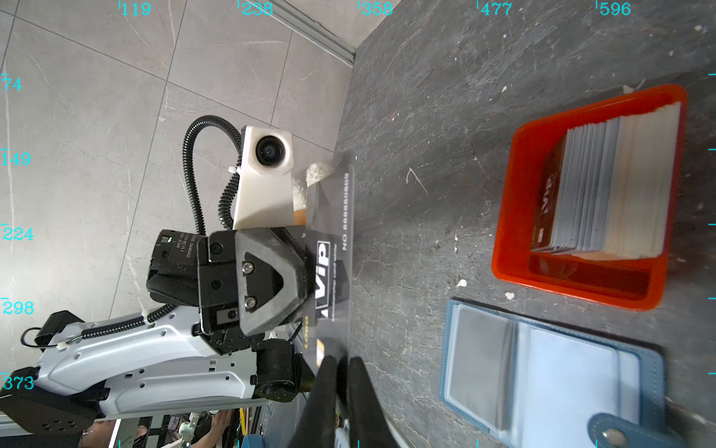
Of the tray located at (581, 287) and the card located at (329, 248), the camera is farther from the tray.
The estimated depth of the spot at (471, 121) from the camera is 323 mm.
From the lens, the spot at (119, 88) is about 571 mm away.
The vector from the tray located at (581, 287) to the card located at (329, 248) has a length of 192 mm.
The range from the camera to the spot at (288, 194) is 203 mm.
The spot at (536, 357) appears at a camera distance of 207 mm.
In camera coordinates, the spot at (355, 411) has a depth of 69 mm.
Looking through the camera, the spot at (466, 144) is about 322 mm away.
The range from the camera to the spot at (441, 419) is 274 mm.
